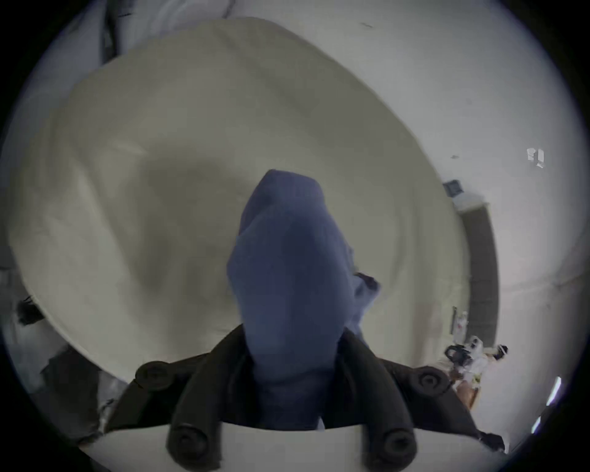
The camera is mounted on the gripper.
- Estimate the camera's range to pixel [432, 187]. (in millimeters) Leave out the unit.
= 700
- Estimate the camera's range to pixel [370, 142]. (in millimeters) Leave out the unit.
= 390
- Estimate the camera's range to pixel [250, 160]. (in millimeters) Leave out the unit.
= 207
- Estimate the camera's range to pixel [273, 123]. (in millimeters) Leave out the unit.
= 236
- Estimate the camera's range to pixel [209, 183]. (in millimeters) Leave out the unit.
= 177
